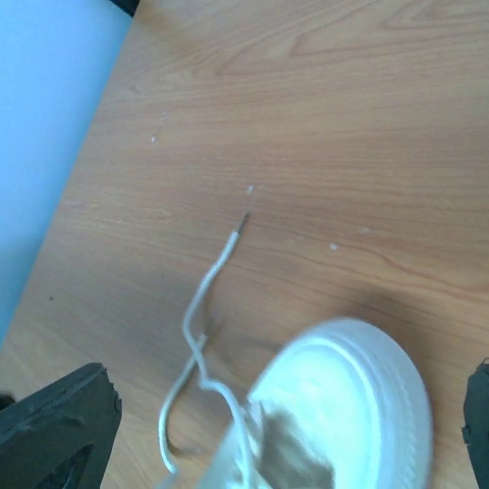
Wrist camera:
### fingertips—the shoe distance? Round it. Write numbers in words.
ten centimetres

